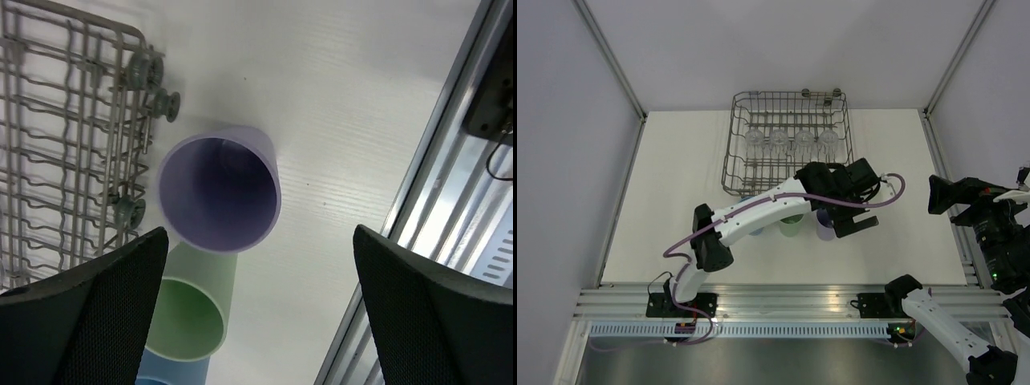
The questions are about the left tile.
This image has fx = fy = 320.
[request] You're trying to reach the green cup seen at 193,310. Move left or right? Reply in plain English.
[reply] Left, judging by the image.
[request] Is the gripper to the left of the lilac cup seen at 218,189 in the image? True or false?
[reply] false
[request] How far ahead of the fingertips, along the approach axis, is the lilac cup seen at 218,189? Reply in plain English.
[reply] Roughly 4.4 inches.
